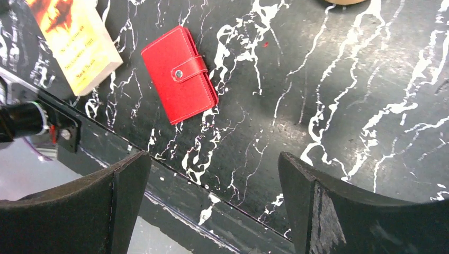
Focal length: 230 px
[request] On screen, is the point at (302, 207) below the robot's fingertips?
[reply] Yes.
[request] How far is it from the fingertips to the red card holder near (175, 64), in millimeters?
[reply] 172 mm.
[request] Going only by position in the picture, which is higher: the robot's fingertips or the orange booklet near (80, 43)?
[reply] In the picture, the orange booklet near (80, 43) appears higher than the robot's fingertips.
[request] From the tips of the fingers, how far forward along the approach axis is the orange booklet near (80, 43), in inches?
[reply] Approx. 9.3 in.
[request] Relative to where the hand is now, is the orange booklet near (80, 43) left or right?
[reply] Easy: left.
